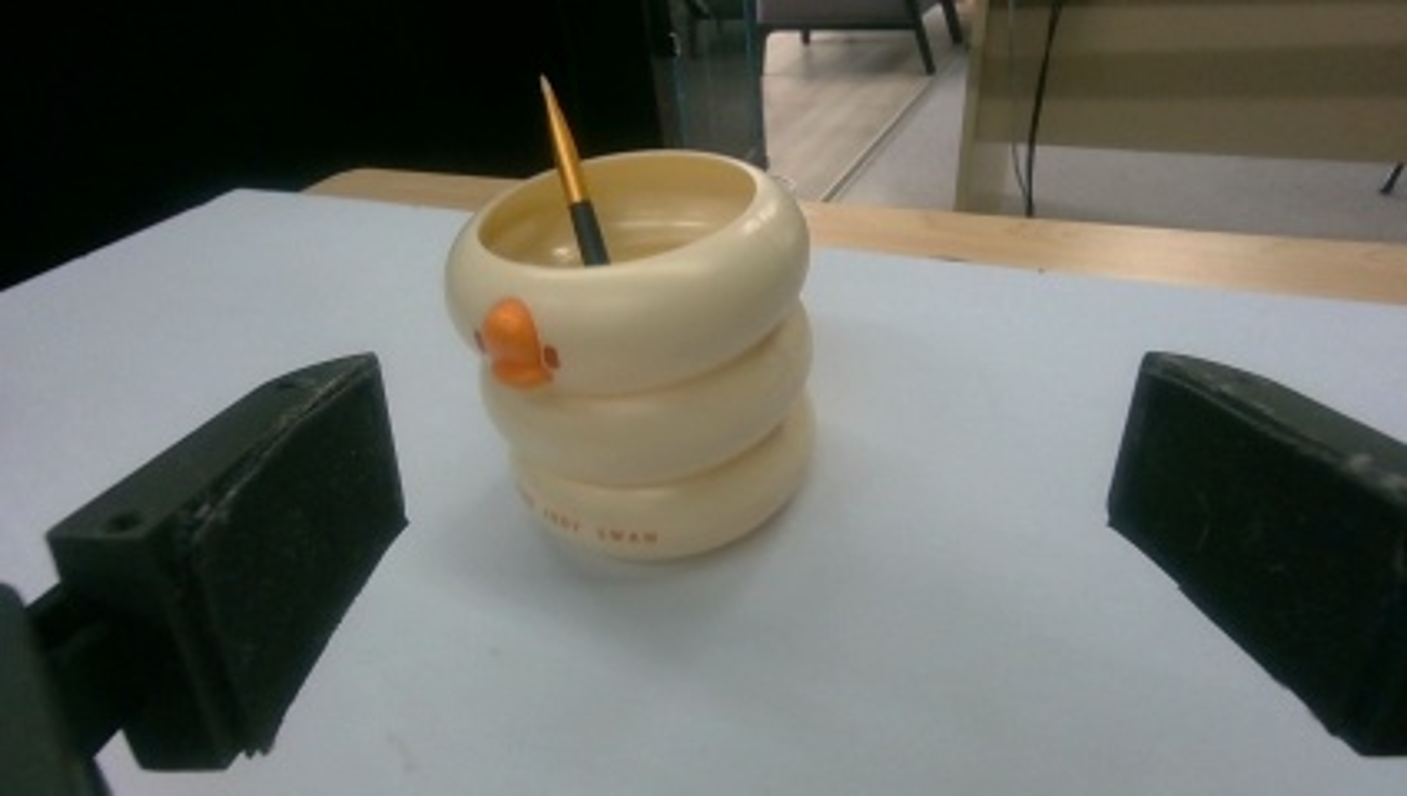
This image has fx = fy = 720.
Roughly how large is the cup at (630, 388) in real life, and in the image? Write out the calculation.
True size ≈ 12.8 cm
Opposite edges: (623, 154), (636, 559)
Size in pixels = sqrt((636 - 623)^2 + (559 - 154)^2) = 405 px
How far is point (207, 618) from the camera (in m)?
0.061
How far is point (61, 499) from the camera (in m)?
0.287
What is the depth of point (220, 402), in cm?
32.9
